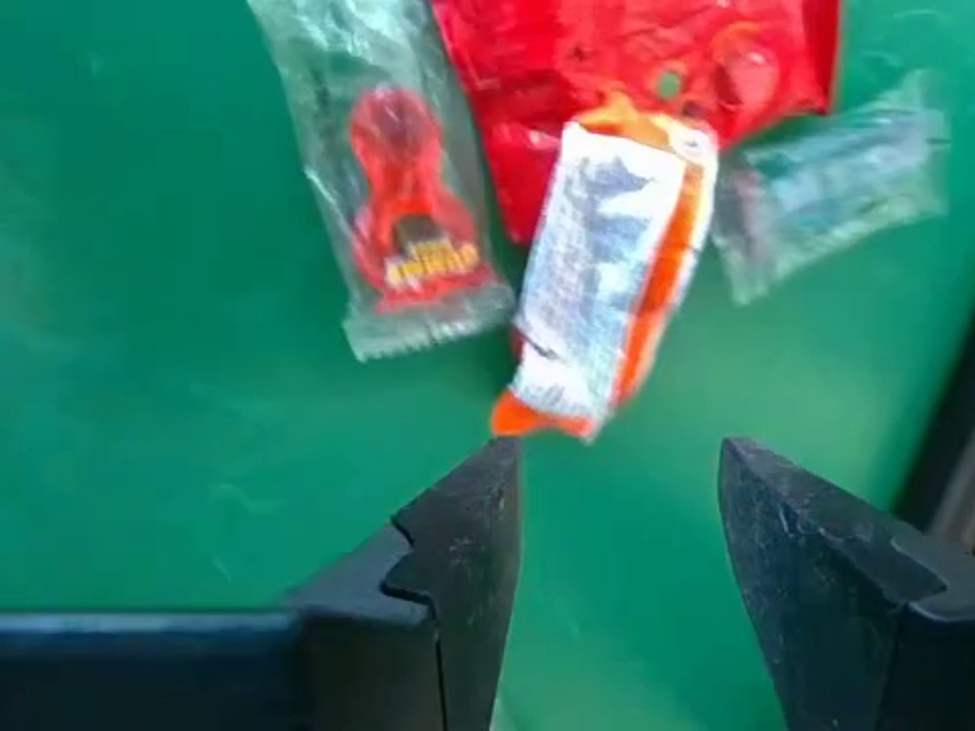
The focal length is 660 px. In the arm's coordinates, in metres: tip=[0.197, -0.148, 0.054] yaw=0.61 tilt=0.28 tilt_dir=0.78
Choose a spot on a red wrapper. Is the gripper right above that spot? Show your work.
Red wrapper: pixel (620, 63)
Spot straight below the gripper: (560, 374)
Gap right in the image ~ 0.014 m
Gap up in the image ~ 0.068 m
Image right, in the arm's axes = (cos(yaw), sin(yaw)) = (cos(0.61), sin(0.61)) = (0.820, 0.573)
Image up, in the arm's axes = (-sin(yaw), cos(yaw)) = (-0.573, 0.820)
Move = gap right * image right + gap up * image up = 0.014 * (0.820, 0.573) + 0.068 * (-0.573, 0.820) = (-0.027, 0.064) m
Target = tip + move = (0.197, -0.148) + (-0.027, 0.064) = (0.170, -0.084) m
Length of the move = sqrt((-0.027)**2 + 0.064**2) = 0.069 m
Lined up (within 0.02 m)? 0.069 >= 0.02, so no
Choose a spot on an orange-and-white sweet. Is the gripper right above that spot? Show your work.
Orange-and-white sweet: pixel (610, 267)
Spot straight below the gripper: (560, 374)
Gap right in the image ~ 0.011 m
Gap up in the image ~ 0.026 m
Image right, in the arm's axes = (cos(yaw), sin(yaw)) = (cos(0.61), sin(0.61)) = (0.820, 0.573)
Image up, in the arm's axes = (-sin(yaw), cos(yaw)) = (-0.573, 0.820)
Move = gap right * image right + gap up * image up = 0.011 * (0.820, 0.573) + 0.026 * (-0.573, 0.820) = (-0.006, 0.028) m
Target = tip + move = (0.197, -0.148) + (-0.006, 0.028) = (0.191, -0.120) m
Length of the move = sqrt((-0.006)**2 + 0.028**2) = 0.029 m
Lined up (within 0.02 m)? 0.029 >= 0.02, so no
